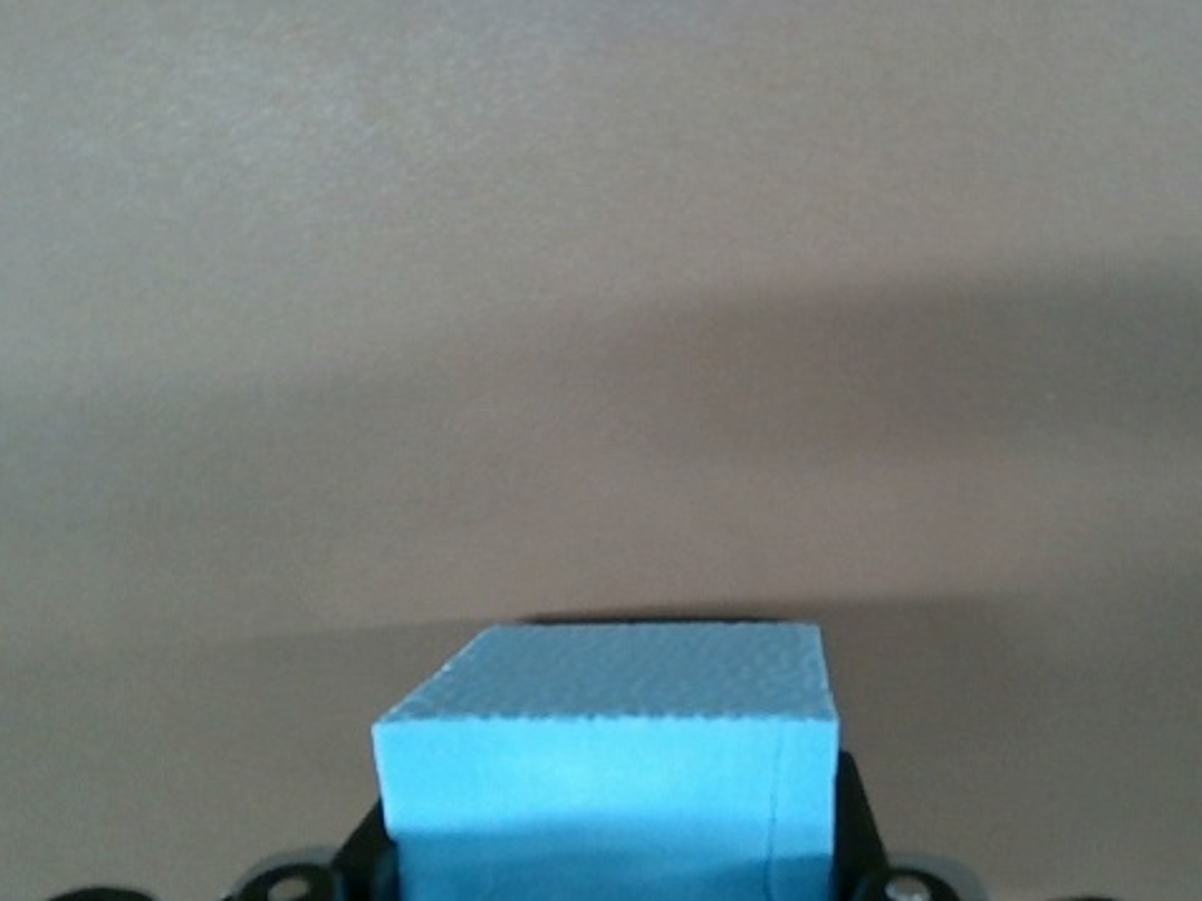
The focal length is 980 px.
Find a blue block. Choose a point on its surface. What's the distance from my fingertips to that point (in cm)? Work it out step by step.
Where the fingertips would meet: at (639, 798), depth ≈ 16.4 cm
Blue block: at (609, 791), depth ≈ 12.3 cm
Ahead = object depth − fingertip depth = 12.3 − 16.4 = -4.1 cm
Right of the fingertips ≈ -0.1 cm
Down from the fingertips ≈ -1.6 cm
Distance = √(ahead² + right² + down²) = √((-4.1)² + (-0.1)² + (-1.6)²) = 4.4 cm
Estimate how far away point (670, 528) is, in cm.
17.8
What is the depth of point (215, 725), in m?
0.192
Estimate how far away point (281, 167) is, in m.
0.166
